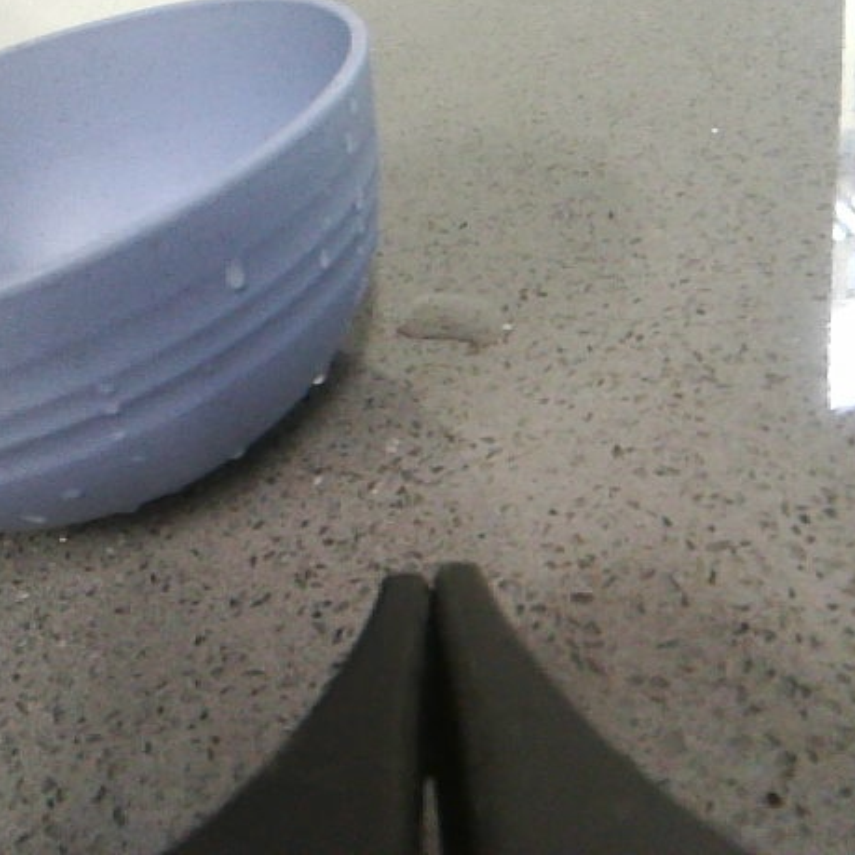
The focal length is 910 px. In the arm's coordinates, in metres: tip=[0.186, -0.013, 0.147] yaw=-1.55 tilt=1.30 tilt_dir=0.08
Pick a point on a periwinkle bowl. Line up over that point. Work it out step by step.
Periwinkle bowl: pixel (94, 259)
Spot straight below the gripper: (493, 766)
Gap right in the picture ≈ -0.036 m
Gap up in the picture ≈ 0.037 m
Picture right, in the arm's axes = (cos(yaw), sin(yaw)) = (cos(-1.55), sin(-1.55)) = (0.021, -1.000)
Picture up, in the arm's axes = (-sin(yaw), cos(yaw)) = (1.000, 0.021)
Move = gap right × picture right + gap up × picture up = -0.036 × (0.021, -1.000) + 0.037 × (1.000, 0.021) = (0.036, 0.037) m
Goal = tip + move = (0.186, -0.013) + (0.036, 0.037) = (0.222, 0.024) m
Distance to move = √(0.036² + 0.037²) = 0.052 m
Already lined up (within 0.02 m)? 0.052 ≥ 0.02, so no
